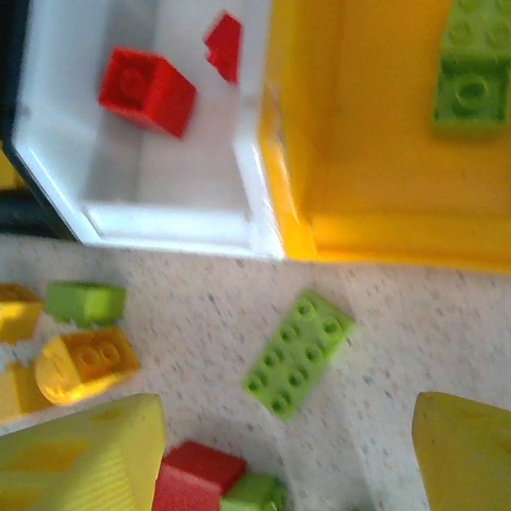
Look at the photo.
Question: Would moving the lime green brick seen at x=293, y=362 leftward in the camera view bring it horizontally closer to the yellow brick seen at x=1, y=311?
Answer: Yes.

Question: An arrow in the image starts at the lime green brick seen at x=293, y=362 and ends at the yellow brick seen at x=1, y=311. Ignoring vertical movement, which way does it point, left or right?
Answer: Left.

